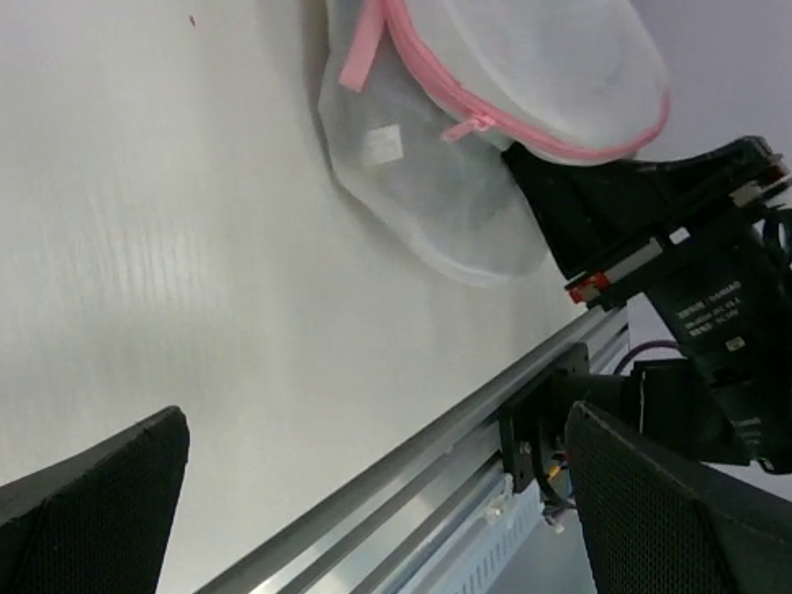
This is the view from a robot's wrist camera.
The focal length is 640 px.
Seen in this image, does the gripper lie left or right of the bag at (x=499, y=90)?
Left.
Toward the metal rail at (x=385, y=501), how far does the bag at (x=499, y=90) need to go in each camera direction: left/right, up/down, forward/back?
Left by 4.5 cm, down by 18.9 cm, forward by 8.7 cm.
